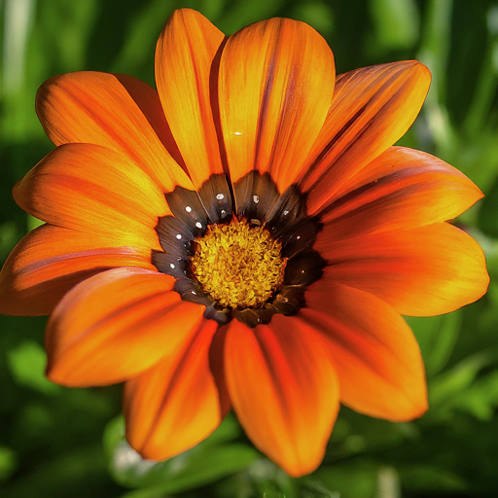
- depth at the surface at (149, 257) (mm): 126
- the orange petal @ (189, 88) → the flower disc floret @ (238, 265) length (mm): 33
- the orange petal @ (189, 88) distance from lens (mm): 125
- depth at the flower disc floret @ (238, 265) (mm): 141
- farther item, the surface at (452, 88) vs the surface at (283, 27): surface at (452, 88)
- spatial distance the surface at (283, 27) to the surface at (149, 257) (mm): 40
- the surface at (41, 398) depth (from camera) (mm): 167
